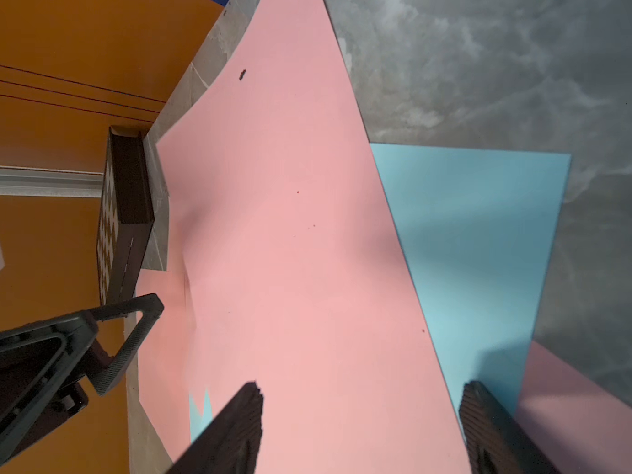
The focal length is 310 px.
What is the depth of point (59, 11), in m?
0.254
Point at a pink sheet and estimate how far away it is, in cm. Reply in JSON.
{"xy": [309, 316], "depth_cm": 16.3}
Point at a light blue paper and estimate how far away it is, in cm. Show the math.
Position in the image: (474, 202)
Opposite edges: (456, 410), (470, 149)
Size in pixels = √((470 − 456)² + (410 − 149)²) = 261 px
Real size ≈ 8.1 cm
Distance from the camera = focal length × real size ÷ size in pixels = 310 × 8.1 ÷ 261 = 9.6 cm
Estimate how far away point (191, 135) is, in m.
0.300
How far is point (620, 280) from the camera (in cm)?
7.3
